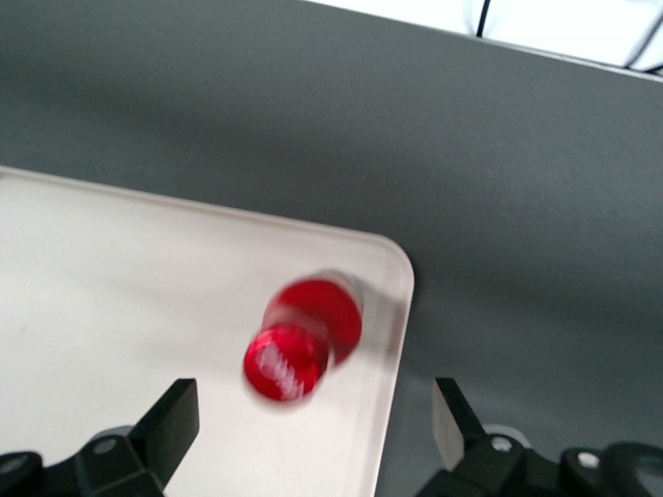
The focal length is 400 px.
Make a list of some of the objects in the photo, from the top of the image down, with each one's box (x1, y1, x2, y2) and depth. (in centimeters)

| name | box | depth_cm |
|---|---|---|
| white plastic tray | [0, 167, 413, 497] | 33.0 |
| red bottle | [243, 271, 362, 402] | 24.3 |

